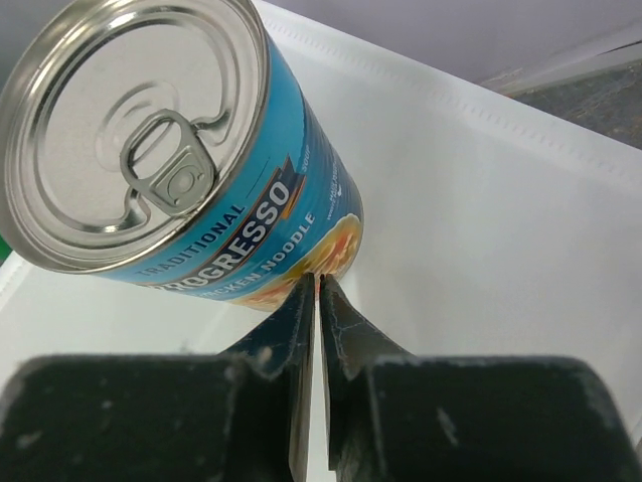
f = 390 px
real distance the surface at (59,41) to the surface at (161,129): 4 cm
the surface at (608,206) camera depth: 15 cm
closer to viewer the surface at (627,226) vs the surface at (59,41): the surface at (59,41)
